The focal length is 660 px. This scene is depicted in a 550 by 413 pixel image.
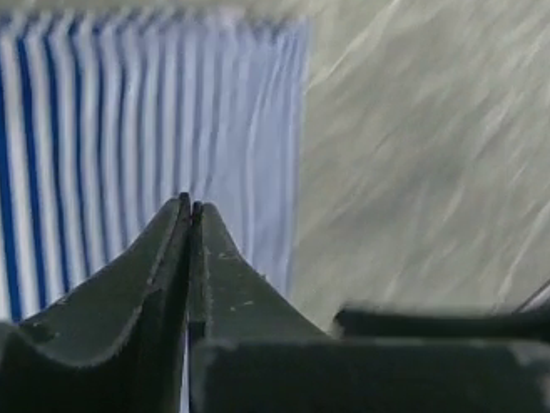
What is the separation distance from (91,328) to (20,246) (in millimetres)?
205

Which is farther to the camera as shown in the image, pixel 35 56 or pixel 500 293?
pixel 500 293

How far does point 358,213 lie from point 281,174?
0.078m

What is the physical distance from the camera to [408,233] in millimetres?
462

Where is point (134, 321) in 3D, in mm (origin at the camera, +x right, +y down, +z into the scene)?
(-17, 14, 81)

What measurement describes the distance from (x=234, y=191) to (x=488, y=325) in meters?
0.134

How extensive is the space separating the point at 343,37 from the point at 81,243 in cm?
18.3

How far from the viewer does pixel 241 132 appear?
0.330m

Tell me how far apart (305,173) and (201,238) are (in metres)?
0.259

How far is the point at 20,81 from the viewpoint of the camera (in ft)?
0.795

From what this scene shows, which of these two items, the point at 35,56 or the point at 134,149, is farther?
the point at 134,149

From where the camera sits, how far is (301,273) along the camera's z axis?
0.396m

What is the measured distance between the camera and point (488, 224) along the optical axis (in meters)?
0.535

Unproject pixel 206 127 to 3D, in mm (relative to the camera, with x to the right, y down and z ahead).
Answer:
(-33, -38, 312)

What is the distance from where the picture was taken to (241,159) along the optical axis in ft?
1.100

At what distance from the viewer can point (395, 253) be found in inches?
18.04

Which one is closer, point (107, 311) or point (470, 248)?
point (107, 311)

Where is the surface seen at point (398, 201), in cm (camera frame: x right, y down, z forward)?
(8.1, -0.4, 44.2)

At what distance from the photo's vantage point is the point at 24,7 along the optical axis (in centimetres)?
23.8

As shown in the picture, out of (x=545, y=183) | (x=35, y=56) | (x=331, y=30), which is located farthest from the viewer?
(x=545, y=183)

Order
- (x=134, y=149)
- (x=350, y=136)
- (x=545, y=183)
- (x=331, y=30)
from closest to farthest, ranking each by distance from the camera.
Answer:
1. (x=134, y=149)
2. (x=331, y=30)
3. (x=350, y=136)
4. (x=545, y=183)

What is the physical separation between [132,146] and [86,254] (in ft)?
0.171

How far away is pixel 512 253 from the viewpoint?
22.79 inches
